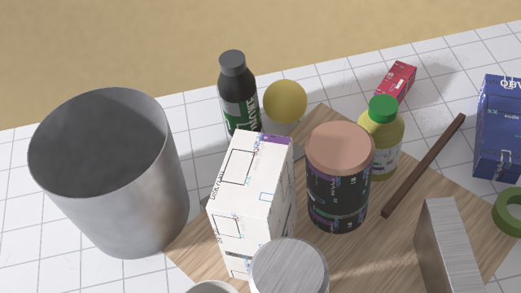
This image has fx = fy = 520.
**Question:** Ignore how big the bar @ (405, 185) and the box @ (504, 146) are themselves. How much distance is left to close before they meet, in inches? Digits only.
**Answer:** 0.6

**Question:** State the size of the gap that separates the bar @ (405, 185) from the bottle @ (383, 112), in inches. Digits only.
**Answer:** 0.7

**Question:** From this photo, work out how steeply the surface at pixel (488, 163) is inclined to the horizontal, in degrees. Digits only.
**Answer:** 88

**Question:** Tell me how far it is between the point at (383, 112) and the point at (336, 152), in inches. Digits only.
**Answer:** 3.2

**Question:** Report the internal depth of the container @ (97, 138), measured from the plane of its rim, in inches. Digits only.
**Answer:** 5.3

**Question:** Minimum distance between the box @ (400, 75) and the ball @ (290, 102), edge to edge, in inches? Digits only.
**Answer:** 3.3

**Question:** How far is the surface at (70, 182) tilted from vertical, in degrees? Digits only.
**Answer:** 4

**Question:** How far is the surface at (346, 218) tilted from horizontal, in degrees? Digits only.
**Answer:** 90

